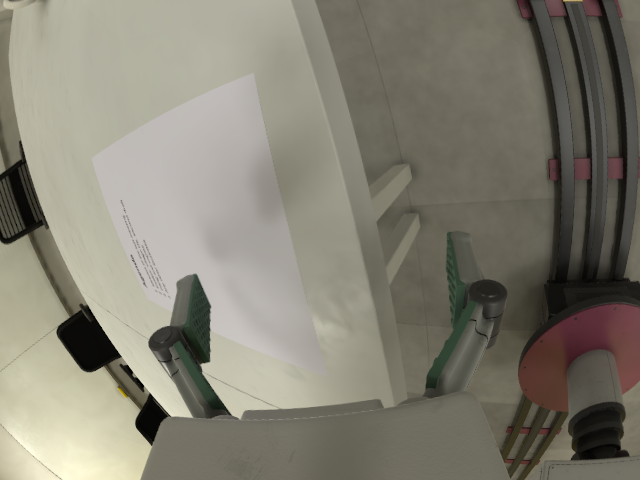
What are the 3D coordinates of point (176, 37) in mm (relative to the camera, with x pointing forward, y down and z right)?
(135, -124, -88)

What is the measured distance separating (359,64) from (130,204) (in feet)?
2.524

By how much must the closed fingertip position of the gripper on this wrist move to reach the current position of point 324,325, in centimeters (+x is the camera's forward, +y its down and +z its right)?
(2.5, 3.7, 0.2)

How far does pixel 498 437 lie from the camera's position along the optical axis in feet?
3.820

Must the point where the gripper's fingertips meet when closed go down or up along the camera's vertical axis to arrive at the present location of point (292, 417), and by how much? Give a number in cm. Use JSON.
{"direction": "down", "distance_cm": 2.4}

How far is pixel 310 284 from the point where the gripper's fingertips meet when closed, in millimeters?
17

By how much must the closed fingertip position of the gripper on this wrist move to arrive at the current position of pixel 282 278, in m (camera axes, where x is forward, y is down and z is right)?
(0.024, 0.006, -0.024)

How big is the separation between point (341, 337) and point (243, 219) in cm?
9.6

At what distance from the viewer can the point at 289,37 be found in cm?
10.7

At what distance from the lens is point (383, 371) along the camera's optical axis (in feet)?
0.577

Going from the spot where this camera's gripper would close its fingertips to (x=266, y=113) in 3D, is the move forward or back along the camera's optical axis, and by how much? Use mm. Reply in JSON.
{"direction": "back", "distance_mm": 26}

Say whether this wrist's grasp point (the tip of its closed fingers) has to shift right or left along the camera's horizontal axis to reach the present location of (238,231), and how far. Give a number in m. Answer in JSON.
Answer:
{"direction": "left", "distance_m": 0.053}

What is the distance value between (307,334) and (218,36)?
19.3cm

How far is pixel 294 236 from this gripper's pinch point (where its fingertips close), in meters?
0.025

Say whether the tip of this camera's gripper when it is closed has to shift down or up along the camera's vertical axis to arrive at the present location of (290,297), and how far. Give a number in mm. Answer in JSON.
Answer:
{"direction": "down", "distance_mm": 19}

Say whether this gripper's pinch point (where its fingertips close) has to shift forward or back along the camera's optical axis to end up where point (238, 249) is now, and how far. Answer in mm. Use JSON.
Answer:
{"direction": "forward", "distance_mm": 34}

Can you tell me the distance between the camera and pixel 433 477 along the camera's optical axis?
0.037 meters

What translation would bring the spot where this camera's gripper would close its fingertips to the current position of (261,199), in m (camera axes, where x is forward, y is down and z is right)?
(0.002, -0.040, -0.033)

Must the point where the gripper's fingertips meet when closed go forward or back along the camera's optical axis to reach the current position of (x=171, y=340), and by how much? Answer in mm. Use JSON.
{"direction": "back", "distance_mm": 53}

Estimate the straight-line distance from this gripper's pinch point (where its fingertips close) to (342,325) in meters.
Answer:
0.040
